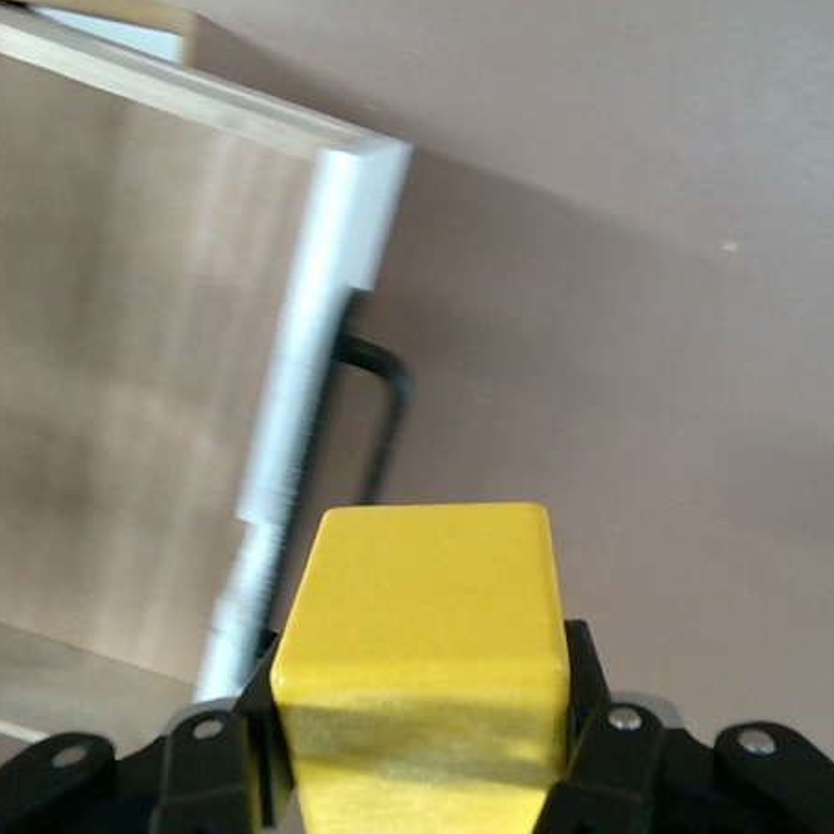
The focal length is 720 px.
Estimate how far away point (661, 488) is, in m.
0.445
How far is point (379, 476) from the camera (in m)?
0.309
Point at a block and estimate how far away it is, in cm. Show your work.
Position in the image: (423, 663)
Edge pixels: (274, 668), (567, 668)
Apparent size = 567 - 274 = 293 px
Actual size ≈ 5.0 cm
Depth = focal length * actual size / apparent size = 720 * 5.0 / 293 = 12.3 cm
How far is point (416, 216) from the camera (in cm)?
40.8
